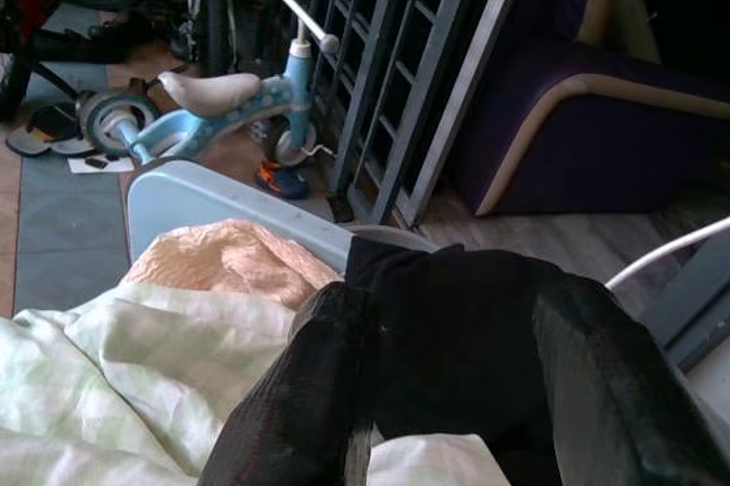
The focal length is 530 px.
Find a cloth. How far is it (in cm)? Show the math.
Pixel: (230, 256)
Opposite edges: (228, 291), (239, 220)
Size in the image = √((239 - 228)² + (291 - 220)²) = 72 px
Physical size ≈ 4.3 cm
Depth = focal length · physical size / size in the image = 530 · 4.3 / 72 = 31.7 cm
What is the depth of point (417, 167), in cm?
128.4
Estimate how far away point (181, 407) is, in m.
0.23
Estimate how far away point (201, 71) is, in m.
1.33
